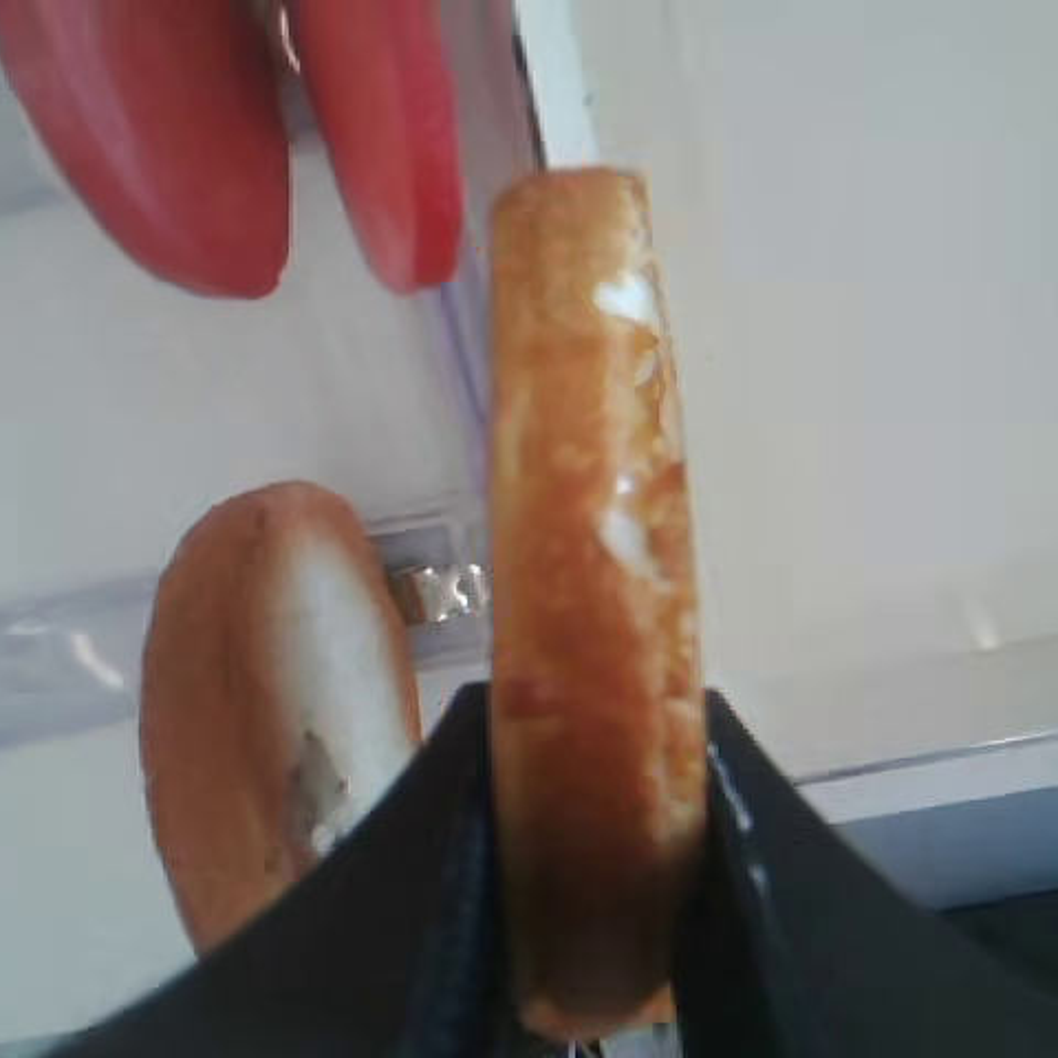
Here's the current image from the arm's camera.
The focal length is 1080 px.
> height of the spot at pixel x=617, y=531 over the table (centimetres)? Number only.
14.6
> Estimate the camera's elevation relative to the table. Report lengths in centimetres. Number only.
21.7
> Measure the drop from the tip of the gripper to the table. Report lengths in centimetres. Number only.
11.8
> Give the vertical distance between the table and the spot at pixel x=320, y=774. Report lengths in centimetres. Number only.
7.8
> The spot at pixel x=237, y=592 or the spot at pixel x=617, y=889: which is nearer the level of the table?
spot at pixel x=237, y=592
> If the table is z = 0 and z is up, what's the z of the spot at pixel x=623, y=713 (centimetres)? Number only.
15.2
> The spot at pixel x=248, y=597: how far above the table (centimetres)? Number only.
7.3
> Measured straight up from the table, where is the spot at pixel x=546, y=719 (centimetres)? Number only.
15.1
